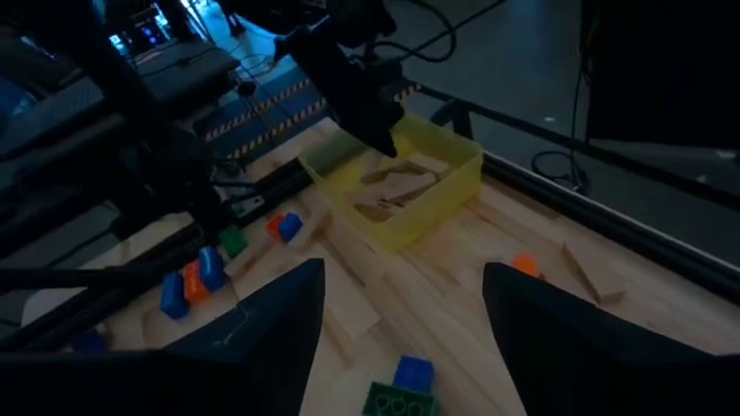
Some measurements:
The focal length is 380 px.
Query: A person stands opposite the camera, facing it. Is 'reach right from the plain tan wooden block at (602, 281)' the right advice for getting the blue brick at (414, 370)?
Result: yes
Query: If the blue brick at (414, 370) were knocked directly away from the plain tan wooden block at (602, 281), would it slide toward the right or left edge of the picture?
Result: left
